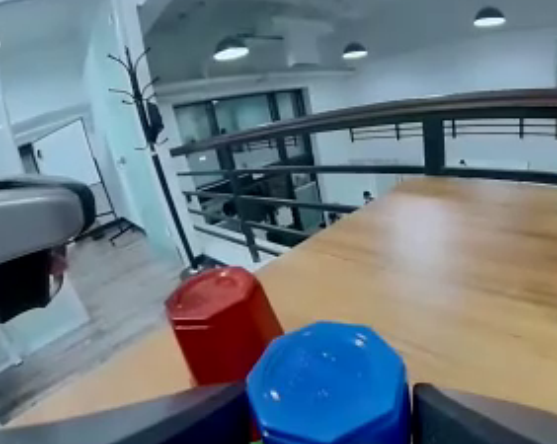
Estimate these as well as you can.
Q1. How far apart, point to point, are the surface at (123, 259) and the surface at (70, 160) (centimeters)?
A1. About 180.6 cm apart.

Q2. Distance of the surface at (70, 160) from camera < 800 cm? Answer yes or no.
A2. yes

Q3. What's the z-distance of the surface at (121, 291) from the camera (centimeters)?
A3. Roughly 246.4 cm from the viewpoint.

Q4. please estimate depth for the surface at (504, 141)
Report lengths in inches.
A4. About 176.9 in.

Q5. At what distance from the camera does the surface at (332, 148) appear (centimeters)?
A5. About 720.4 cm from the camera.

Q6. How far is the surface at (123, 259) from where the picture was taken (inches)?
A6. I'd say 127.1 in.

